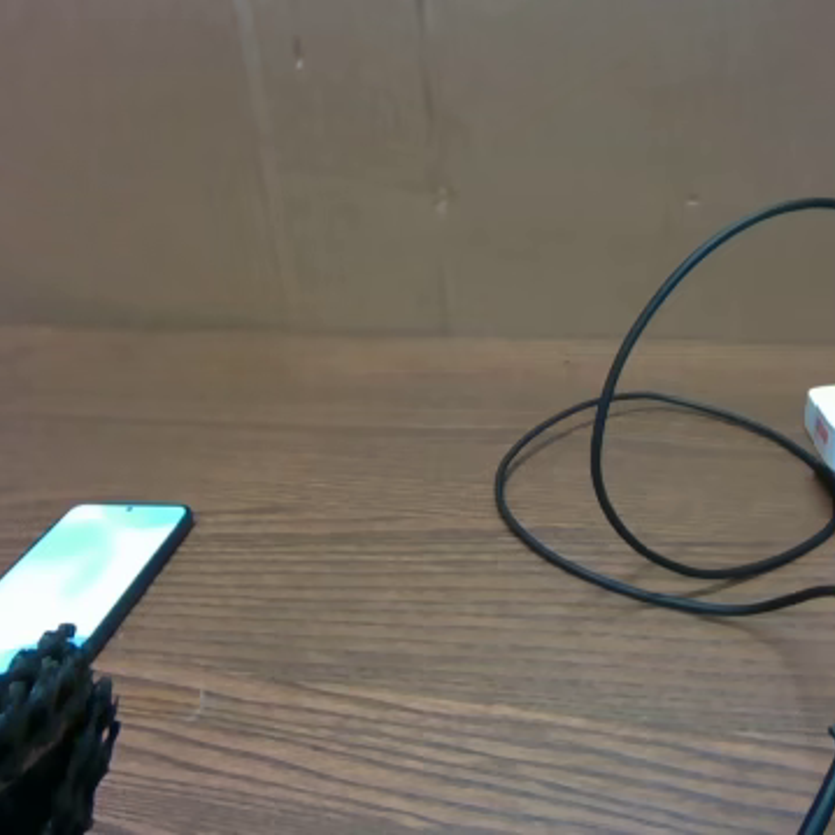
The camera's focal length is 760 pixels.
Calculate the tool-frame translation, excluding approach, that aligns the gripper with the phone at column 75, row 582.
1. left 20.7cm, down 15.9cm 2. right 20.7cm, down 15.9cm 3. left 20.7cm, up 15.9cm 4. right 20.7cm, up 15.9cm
1

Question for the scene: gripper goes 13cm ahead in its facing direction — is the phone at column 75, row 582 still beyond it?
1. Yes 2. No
1

